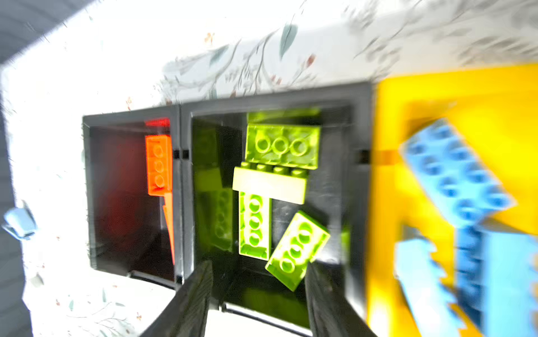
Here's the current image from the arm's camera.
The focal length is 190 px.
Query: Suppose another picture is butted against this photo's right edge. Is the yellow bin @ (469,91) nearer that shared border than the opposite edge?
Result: yes
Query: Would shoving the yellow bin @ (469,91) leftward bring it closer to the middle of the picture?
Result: yes
